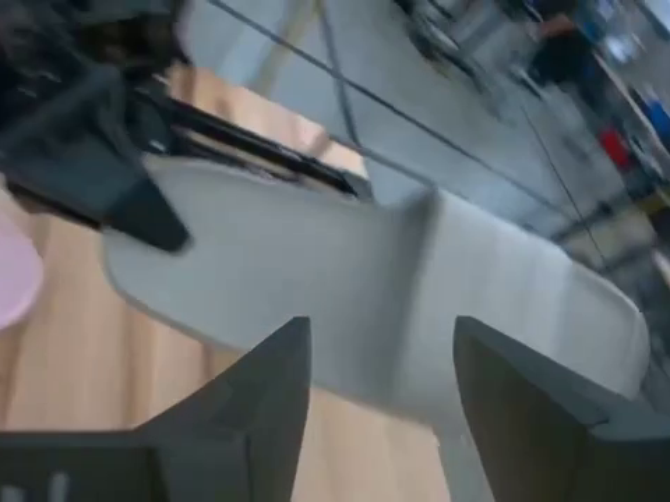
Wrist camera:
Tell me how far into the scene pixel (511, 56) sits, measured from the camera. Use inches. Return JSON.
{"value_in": 177.5}
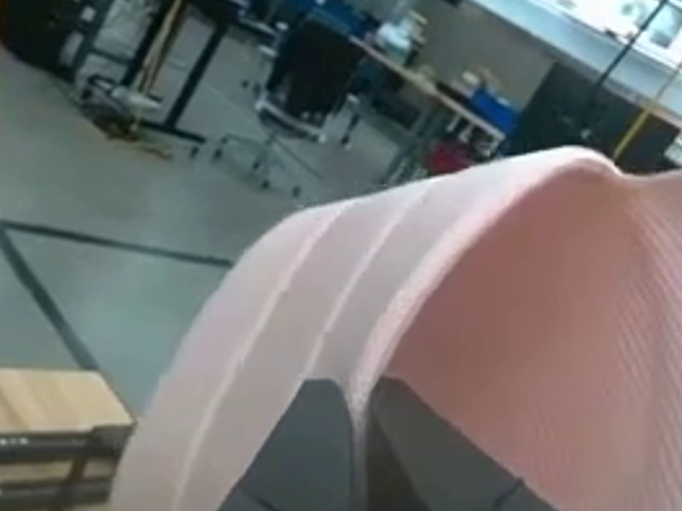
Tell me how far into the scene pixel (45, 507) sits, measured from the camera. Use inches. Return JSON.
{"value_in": 26.8}
